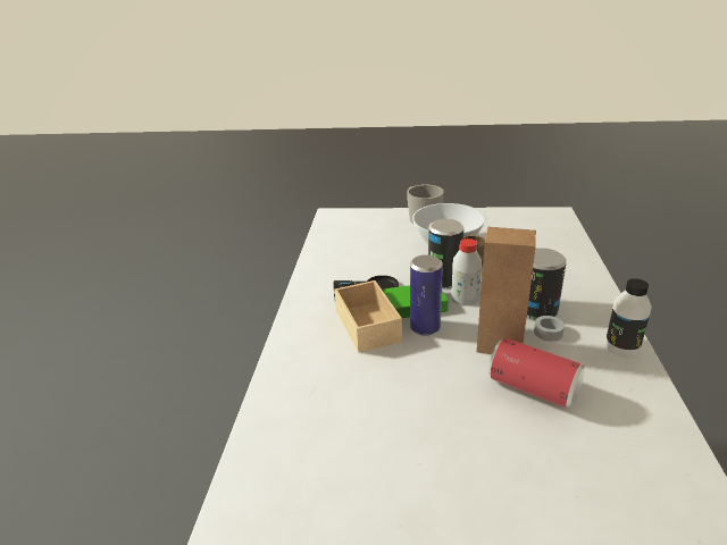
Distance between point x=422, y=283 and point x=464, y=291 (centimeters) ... 14.4
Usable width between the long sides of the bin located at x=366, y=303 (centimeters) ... 7.0
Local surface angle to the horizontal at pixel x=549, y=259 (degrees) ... 0
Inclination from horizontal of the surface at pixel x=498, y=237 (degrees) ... 1
